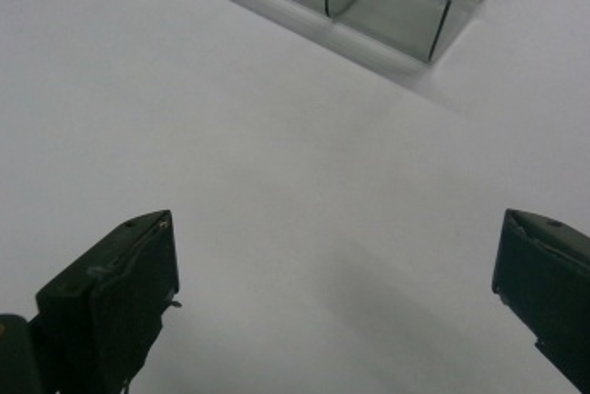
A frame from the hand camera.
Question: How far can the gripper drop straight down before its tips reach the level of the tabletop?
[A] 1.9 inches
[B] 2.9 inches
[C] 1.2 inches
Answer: [A] 1.9 inches

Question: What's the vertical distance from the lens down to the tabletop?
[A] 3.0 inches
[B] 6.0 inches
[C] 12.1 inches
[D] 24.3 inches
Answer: [B] 6.0 inches

